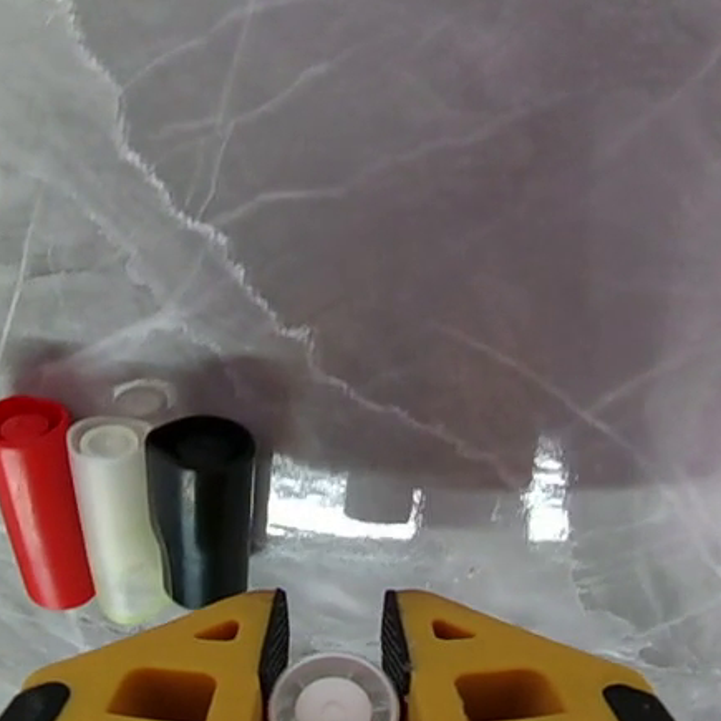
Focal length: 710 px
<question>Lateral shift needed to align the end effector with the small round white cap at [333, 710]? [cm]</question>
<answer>0.2 left</answer>
